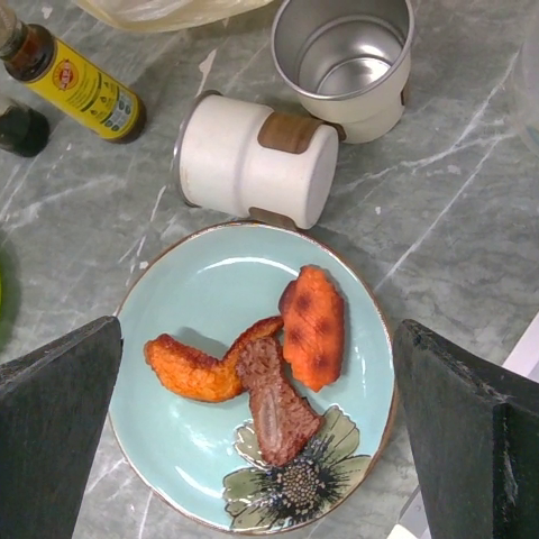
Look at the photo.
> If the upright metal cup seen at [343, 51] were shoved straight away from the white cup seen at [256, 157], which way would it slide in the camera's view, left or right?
Right.
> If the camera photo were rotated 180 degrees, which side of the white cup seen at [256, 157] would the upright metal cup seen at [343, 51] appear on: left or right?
Left.
